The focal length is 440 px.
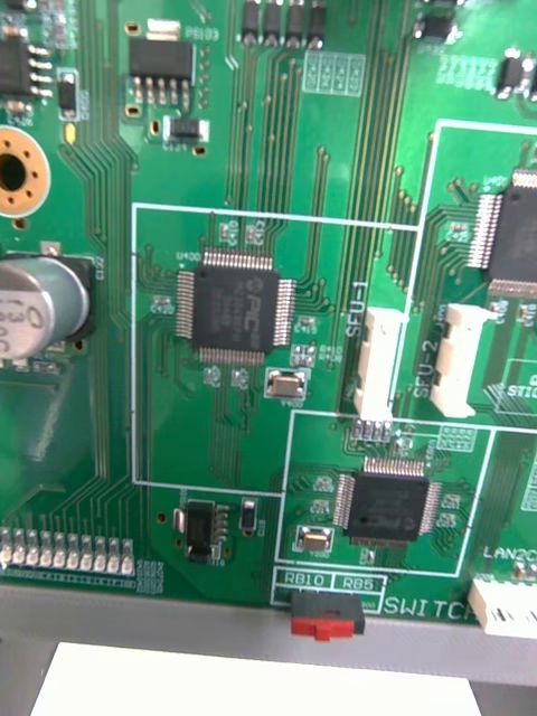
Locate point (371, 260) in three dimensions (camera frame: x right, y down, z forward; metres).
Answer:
(0.013, -0.012, 0.051)

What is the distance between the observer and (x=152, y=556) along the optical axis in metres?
0.064

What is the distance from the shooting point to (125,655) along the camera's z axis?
143 mm

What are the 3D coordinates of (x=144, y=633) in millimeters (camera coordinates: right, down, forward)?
(-18, 43, 68)

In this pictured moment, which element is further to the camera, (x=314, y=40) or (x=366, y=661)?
(x=366, y=661)

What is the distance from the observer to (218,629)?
68 mm

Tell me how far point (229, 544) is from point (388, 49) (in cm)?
6.4

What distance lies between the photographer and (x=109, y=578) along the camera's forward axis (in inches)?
2.58

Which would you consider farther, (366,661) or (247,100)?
(366,661)

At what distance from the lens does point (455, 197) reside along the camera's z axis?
49mm

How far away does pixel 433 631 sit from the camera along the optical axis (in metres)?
0.066

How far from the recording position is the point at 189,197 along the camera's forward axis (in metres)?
0.050

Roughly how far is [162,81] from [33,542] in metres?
0.064

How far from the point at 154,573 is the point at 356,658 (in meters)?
0.034

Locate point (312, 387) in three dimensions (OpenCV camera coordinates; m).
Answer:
(0.006, 0.004, 0.056)

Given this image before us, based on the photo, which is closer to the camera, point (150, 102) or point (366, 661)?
point (150, 102)

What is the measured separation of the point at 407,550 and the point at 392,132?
54 mm

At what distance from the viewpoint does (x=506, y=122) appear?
4.7 centimetres

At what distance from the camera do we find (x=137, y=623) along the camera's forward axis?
0.222 feet

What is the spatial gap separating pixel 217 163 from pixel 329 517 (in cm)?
4.8

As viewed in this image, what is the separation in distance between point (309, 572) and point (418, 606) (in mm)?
18
